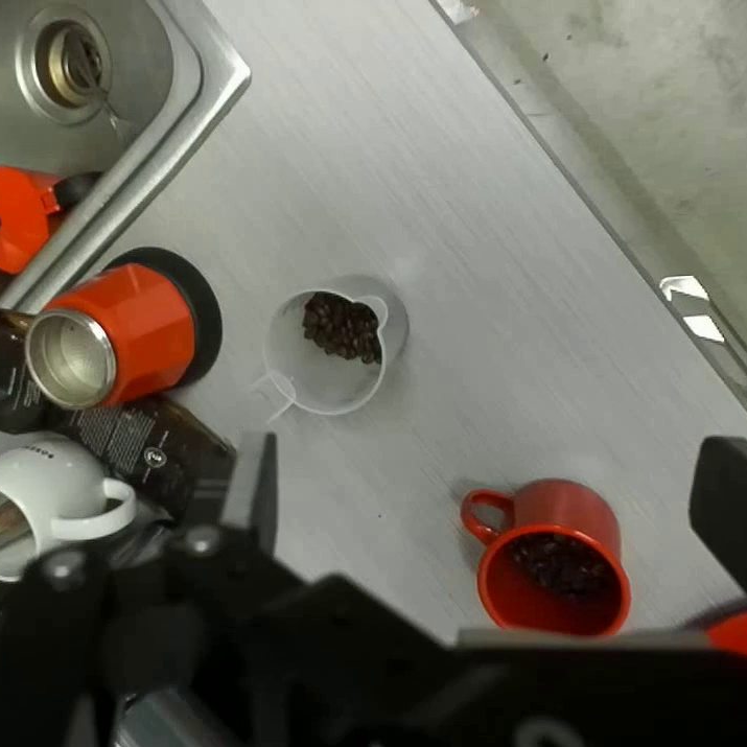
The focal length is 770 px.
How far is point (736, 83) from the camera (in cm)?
127.6
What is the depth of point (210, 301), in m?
0.61
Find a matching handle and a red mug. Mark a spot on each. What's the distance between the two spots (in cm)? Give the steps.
Matching handle: pixel (487, 497), depth ~ 57.1 cm
Red mug: pixel (557, 508), depth ~ 51.0 cm
Gap across the image ~ 3.5 cm
Depth gap = 57.1 - 51.0 = 6.1 cm
Distance = sqrt(gap across the image**2 + depth gap**2) = sqrt(3.5**2 + 6.1**2) = 7.0 cm
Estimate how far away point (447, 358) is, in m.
0.56
